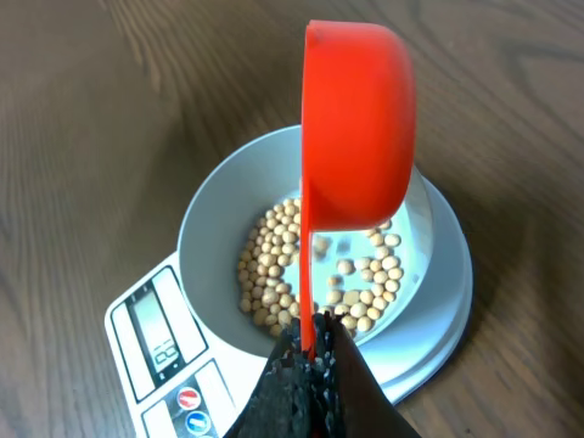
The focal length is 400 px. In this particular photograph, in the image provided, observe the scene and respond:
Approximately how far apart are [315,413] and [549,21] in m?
0.364

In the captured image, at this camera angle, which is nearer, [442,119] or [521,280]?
[521,280]

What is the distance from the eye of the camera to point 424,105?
0.297 m

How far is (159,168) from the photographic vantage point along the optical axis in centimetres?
34.6

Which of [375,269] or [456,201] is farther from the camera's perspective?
[456,201]

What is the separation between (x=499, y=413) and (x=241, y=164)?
0.597ft

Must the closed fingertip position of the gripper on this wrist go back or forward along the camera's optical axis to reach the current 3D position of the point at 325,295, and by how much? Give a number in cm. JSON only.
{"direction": "forward", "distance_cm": 10.2}

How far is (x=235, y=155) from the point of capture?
0.209m

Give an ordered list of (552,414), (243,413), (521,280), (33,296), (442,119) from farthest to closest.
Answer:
(33,296), (442,119), (521,280), (552,414), (243,413)

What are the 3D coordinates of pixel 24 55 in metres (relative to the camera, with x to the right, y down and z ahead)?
(-0.350, -0.215, 0.522)

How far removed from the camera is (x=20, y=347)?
29.7 cm

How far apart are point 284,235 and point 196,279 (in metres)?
0.054

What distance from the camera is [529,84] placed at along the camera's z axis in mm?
279

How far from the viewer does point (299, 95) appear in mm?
341

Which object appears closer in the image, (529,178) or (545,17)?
(529,178)

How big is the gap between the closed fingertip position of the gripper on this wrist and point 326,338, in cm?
1.5

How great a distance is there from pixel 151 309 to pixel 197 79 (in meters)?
0.238

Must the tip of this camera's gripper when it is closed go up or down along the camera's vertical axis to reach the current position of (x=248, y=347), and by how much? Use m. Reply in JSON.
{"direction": "down", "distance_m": 0.020}

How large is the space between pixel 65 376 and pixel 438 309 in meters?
0.250

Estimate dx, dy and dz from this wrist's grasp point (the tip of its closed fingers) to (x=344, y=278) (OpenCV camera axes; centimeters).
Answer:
(2.4, -0.4, 10.5)

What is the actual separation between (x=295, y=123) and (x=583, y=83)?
21.0 cm

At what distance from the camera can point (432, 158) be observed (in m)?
0.273

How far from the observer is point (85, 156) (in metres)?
0.384

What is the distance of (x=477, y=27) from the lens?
1.052ft

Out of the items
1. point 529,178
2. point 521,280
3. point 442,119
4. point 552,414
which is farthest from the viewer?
point 442,119

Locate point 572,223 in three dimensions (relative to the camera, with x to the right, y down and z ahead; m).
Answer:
(0.165, 0.003, 0.225)

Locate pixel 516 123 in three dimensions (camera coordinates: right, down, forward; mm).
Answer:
(155, -66, 267)
